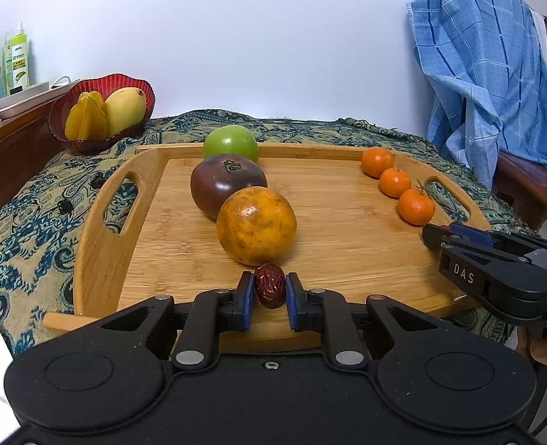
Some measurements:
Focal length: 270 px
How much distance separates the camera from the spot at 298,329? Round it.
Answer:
Approx. 0.10m.
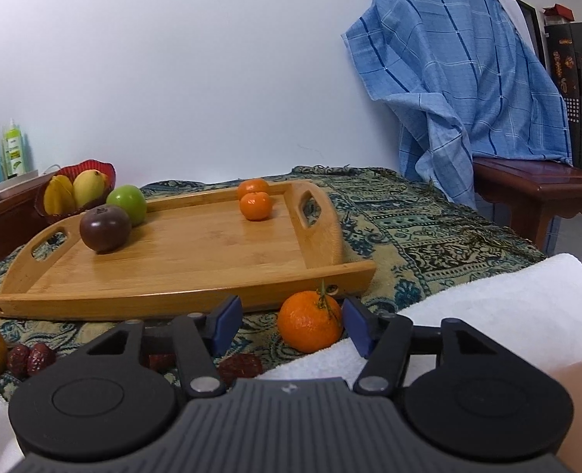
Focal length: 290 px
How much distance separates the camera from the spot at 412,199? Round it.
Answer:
Approx. 0.42m.
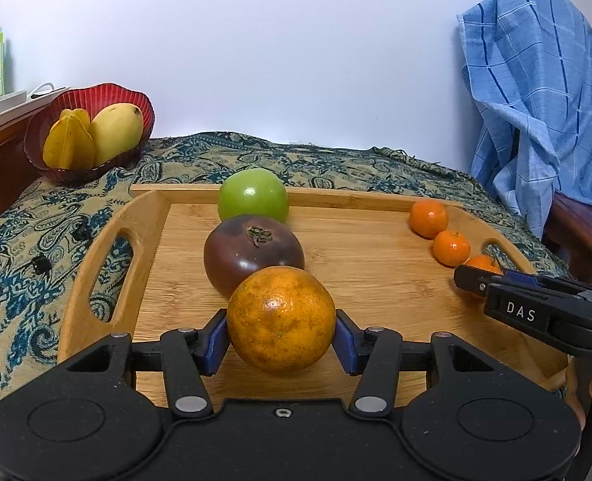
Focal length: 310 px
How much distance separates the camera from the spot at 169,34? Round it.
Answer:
Approx. 0.47m.
